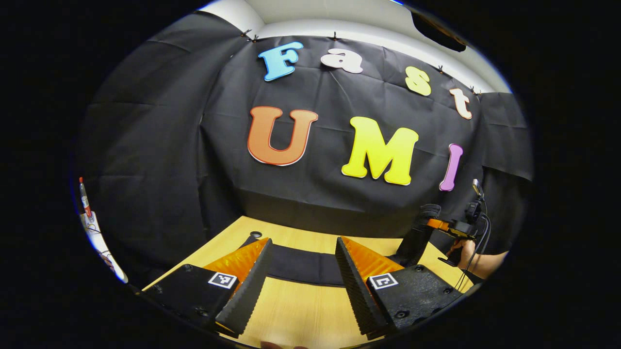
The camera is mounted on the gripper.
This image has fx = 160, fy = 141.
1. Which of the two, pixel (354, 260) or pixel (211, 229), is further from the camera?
pixel (211, 229)
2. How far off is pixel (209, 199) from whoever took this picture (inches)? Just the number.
27.9
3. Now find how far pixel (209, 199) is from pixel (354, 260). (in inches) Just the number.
33.0
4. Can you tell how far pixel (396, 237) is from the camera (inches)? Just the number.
29.1
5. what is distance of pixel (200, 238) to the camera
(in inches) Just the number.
27.6
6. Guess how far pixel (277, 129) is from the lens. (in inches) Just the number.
26.0
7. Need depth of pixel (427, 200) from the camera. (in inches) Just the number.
26.7
